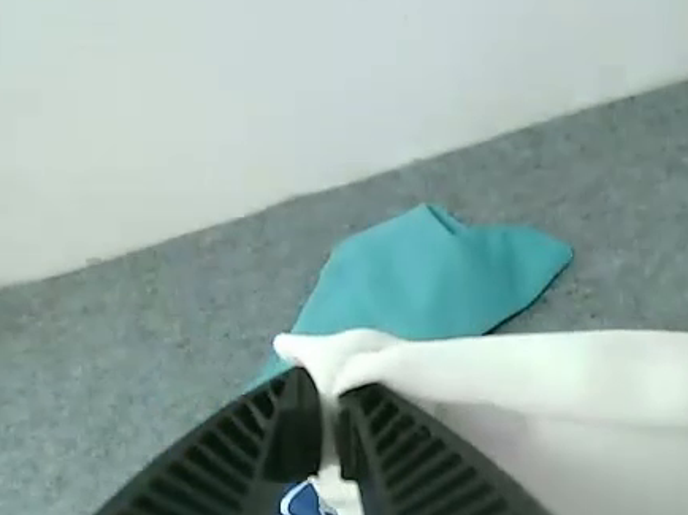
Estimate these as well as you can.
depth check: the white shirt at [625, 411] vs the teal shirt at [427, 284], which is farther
That would be the teal shirt.
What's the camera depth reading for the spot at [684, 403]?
14.9 centimetres, roughly.
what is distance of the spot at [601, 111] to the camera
It's about 55.7 centimetres away.
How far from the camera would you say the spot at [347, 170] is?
Looks like 59.0 centimetres.
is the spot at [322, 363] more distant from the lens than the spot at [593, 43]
no
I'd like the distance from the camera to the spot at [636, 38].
The spot at [636, 38] sits about 52.9 centimetres away.
